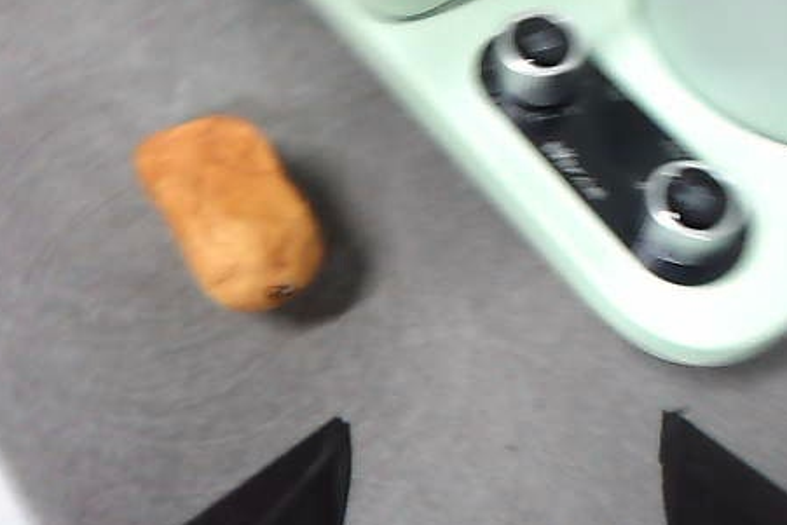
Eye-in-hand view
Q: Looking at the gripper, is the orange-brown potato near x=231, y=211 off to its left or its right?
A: Left
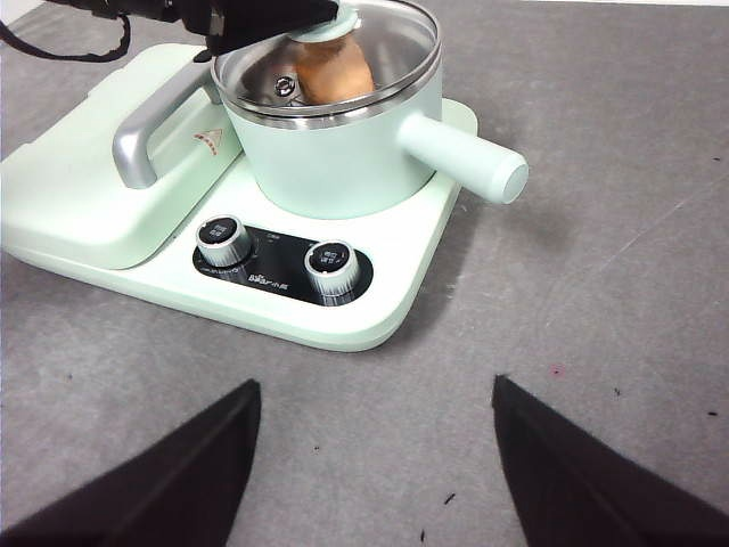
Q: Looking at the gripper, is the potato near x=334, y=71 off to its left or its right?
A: Left
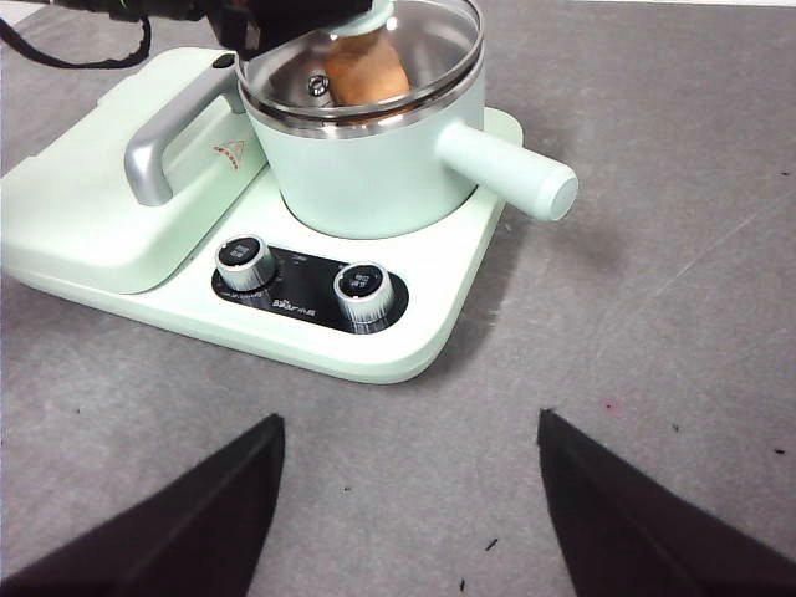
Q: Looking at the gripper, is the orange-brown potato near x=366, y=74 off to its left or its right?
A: Left
